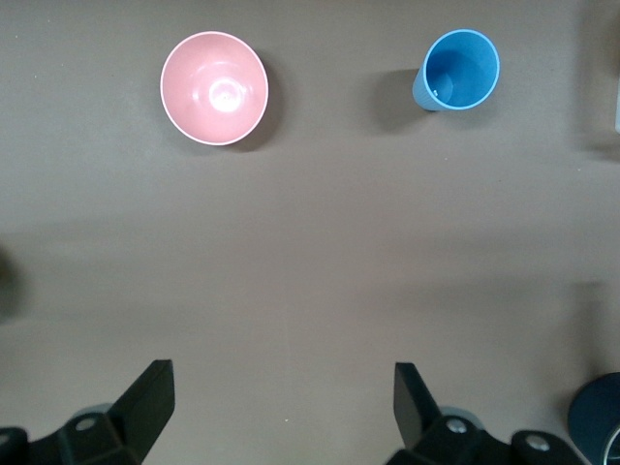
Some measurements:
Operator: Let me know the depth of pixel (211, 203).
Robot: 21.4 in.
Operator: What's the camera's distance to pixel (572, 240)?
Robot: 21.2 in.
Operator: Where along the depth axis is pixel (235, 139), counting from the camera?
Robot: 18.7 in.
